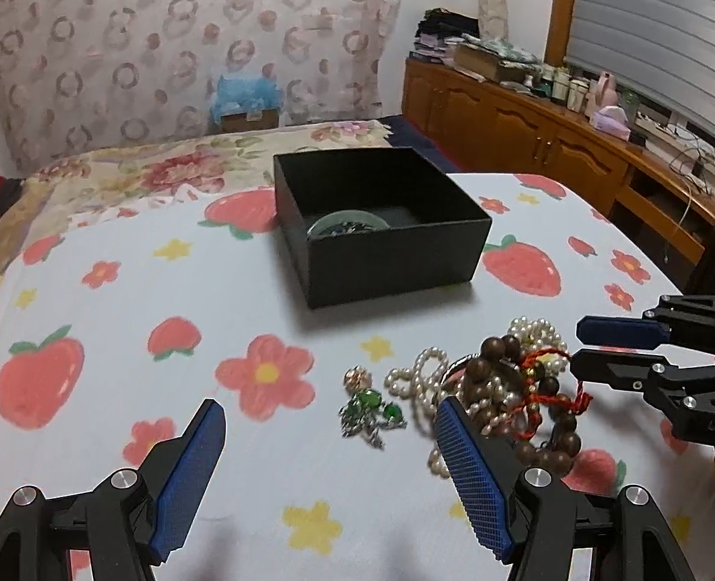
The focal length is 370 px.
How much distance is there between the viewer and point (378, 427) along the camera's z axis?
0.594 feet

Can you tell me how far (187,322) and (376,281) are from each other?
0.125m

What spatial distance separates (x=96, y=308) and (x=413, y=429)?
0.227 metres

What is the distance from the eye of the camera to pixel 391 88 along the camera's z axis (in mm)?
2087

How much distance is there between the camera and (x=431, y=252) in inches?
9.37

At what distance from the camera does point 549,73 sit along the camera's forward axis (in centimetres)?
145.0

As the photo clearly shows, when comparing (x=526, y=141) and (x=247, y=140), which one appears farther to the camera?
(x=526, y=141)

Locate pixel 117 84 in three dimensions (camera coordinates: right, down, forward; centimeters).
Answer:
(-120.9, -109.5, 140.4)

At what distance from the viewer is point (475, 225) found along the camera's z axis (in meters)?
0.234

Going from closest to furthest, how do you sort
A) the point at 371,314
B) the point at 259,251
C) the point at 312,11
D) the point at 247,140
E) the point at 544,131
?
1. the point at 371,314
2. the point at 259,251
3. the point at 247,140
4. the point at 544,131
5. the point at 312,11

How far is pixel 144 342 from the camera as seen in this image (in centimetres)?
20.4

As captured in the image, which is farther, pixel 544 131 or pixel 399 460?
pixel 544 131

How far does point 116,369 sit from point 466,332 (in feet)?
0.732

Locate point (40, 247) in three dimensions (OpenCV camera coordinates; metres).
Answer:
(-0.310, -0.047, 0.266)

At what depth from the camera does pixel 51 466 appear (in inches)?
5.18

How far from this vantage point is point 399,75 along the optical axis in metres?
2.050

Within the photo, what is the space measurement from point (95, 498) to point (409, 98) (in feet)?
7.994
